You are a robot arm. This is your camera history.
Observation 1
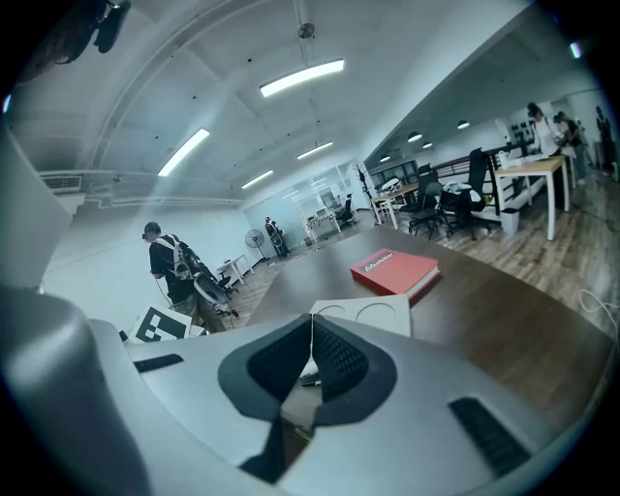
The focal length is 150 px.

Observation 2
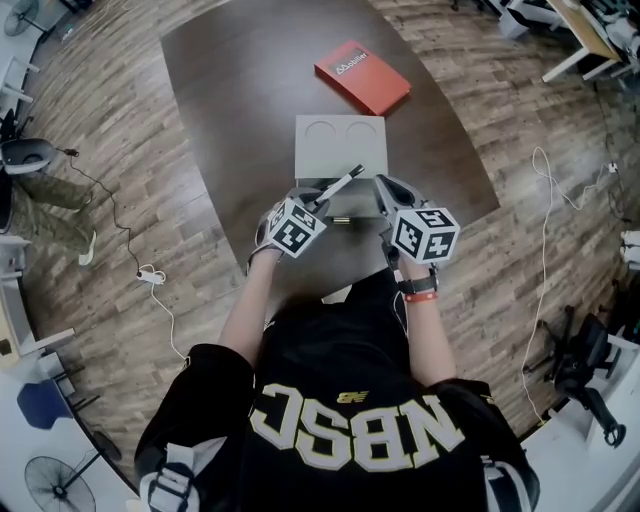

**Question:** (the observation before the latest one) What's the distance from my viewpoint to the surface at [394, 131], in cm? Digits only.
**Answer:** 255

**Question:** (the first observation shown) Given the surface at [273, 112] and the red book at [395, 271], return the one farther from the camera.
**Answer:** surface at [273, 112]

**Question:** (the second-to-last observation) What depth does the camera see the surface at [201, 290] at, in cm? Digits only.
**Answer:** 130

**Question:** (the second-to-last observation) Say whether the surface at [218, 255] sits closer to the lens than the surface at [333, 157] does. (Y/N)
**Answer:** Y

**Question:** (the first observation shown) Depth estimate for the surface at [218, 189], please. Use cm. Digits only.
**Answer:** 442

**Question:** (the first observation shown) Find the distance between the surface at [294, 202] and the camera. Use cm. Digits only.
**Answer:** 535

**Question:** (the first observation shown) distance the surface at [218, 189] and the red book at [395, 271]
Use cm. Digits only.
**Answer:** 572

